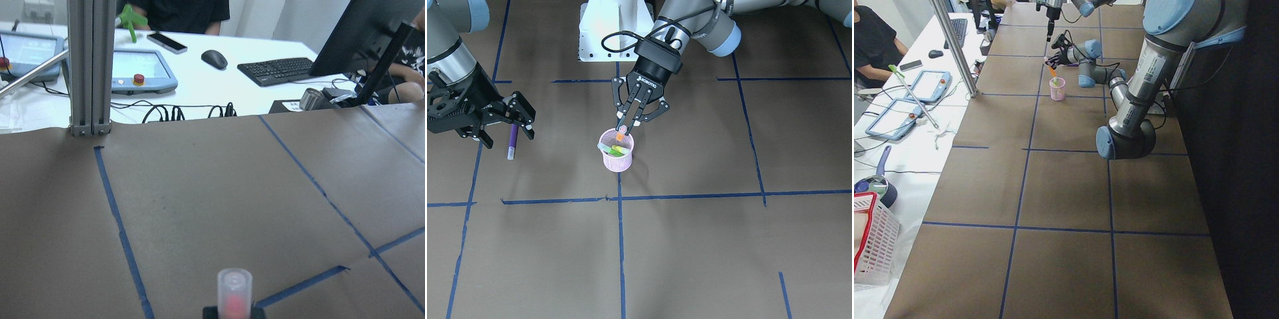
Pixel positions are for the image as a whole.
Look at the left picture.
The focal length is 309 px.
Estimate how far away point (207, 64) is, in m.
1.295
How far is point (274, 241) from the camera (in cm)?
52.7
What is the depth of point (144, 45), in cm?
122.6
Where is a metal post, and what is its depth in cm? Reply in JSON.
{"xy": [86, 66], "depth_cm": 46.8}
